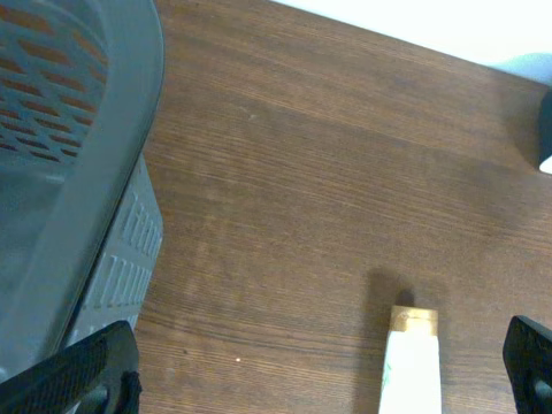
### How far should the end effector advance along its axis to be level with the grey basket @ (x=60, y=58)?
Roughly 0.148 m.

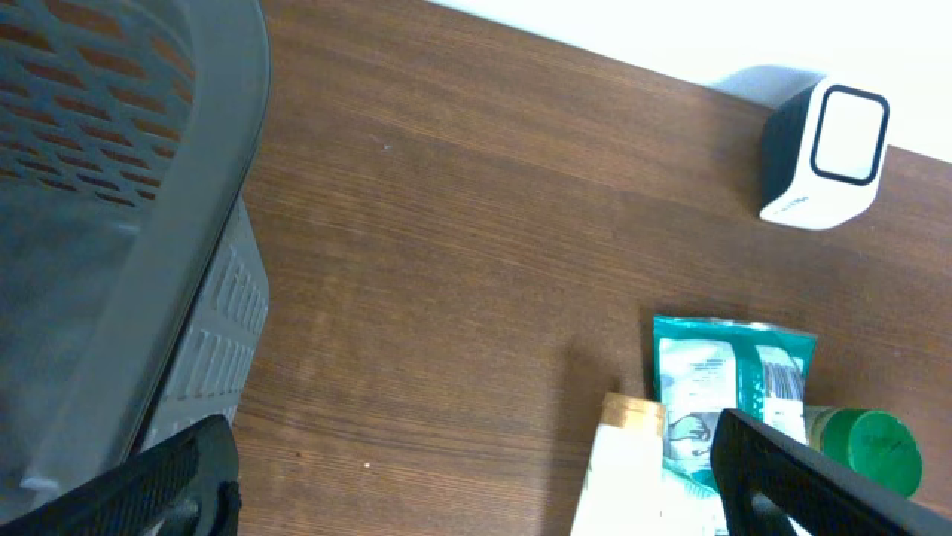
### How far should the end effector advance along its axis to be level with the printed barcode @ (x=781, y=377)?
Roughly 0.252 m.

